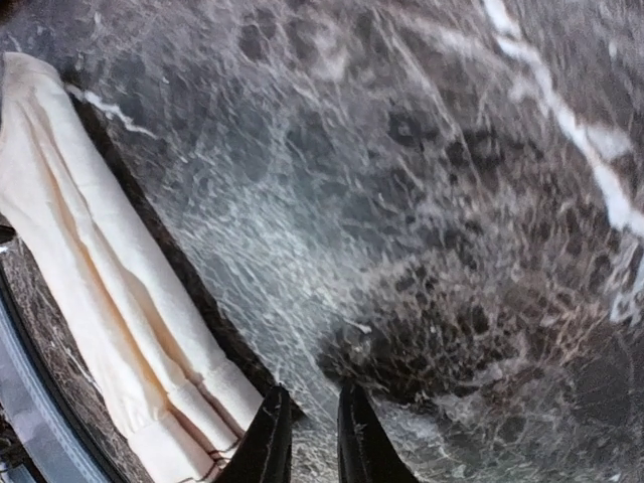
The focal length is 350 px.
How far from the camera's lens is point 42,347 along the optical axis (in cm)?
21.9

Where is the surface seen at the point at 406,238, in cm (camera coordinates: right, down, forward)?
(2.4, -0.1, 8.7)

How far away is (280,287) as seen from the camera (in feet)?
0.345

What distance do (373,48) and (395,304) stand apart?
0.069 metres

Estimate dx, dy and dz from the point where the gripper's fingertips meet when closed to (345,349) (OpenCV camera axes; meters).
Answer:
(0.009, -0.020, 0.006)

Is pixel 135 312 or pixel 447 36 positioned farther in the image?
pixel 135 312

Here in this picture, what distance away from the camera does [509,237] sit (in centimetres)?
7.6

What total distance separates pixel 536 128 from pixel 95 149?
16.2cm

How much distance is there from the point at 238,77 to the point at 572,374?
0.133 m

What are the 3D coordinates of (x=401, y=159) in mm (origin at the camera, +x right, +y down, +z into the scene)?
(23, -21, 83)

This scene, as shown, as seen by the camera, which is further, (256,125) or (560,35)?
(256,125)

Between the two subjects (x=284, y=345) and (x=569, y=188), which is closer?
(x=569, y=188)

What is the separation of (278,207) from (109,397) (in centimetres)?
11.9

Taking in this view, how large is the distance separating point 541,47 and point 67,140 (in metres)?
0.181

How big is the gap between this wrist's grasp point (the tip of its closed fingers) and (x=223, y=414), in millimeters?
36

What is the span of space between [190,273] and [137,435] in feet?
0.246

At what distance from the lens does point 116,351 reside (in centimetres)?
11.4

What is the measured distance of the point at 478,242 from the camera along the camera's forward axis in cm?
7.9

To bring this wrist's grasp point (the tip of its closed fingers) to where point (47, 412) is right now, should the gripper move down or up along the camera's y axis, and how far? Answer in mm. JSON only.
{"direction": "down", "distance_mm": 123}

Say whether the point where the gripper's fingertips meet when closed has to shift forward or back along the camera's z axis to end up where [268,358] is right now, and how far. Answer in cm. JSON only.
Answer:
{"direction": "forward", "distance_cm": 1.9}

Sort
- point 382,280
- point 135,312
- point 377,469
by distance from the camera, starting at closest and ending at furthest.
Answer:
point 377,469 < point 382,280 < point 135,312

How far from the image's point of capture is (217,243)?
0.112 metres

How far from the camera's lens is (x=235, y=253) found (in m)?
0.110

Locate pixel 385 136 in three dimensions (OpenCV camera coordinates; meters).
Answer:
(0.019, -0.027, 0.084)

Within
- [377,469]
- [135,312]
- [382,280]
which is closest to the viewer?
[377,469]

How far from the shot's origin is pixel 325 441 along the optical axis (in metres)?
0.109

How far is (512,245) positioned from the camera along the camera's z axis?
0.075m
